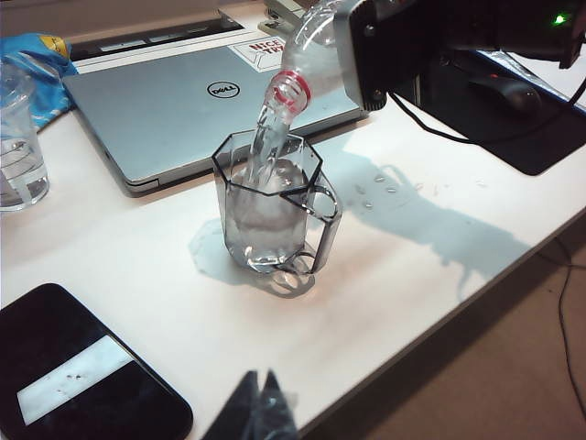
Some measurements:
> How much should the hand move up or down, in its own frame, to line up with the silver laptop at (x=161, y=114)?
Down: 4.4 cm.
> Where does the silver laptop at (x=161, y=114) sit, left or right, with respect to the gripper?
Left.
